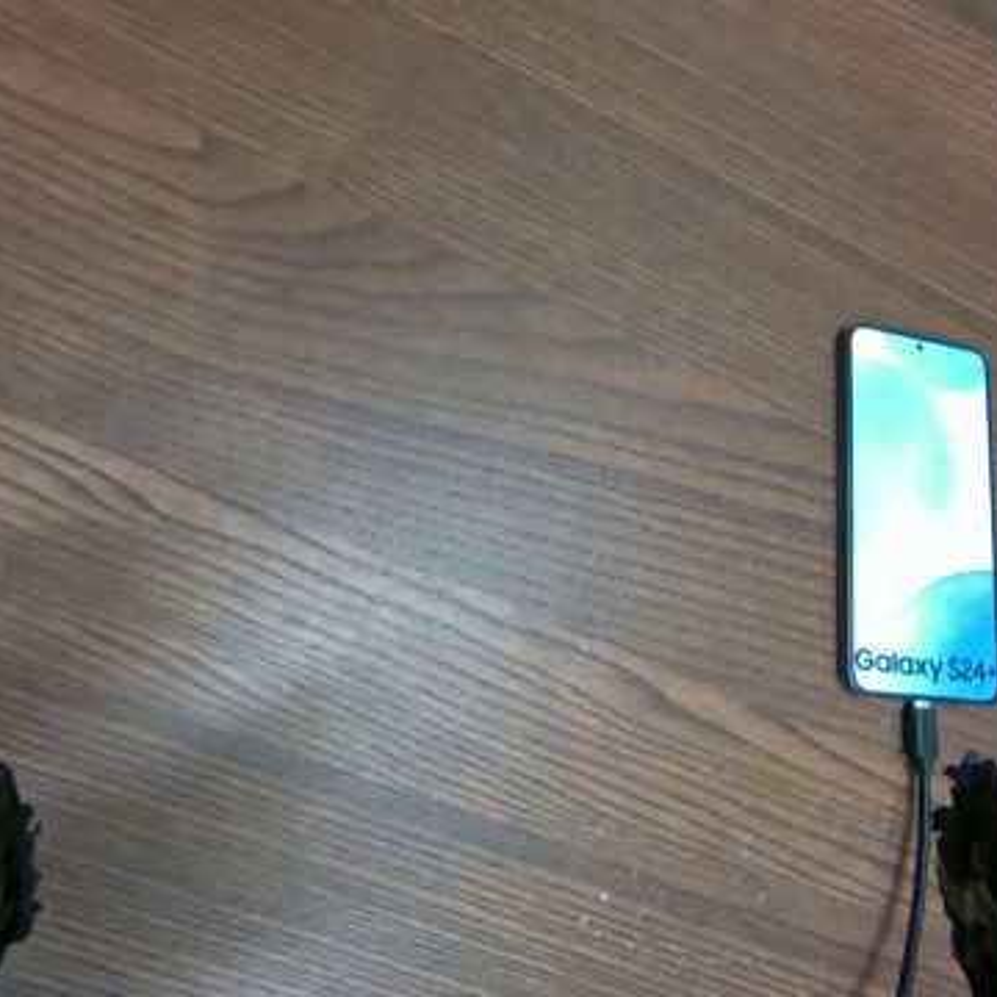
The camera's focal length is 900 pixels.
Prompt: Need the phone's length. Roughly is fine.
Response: 16 cm.

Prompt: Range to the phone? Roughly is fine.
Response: 38 cm.

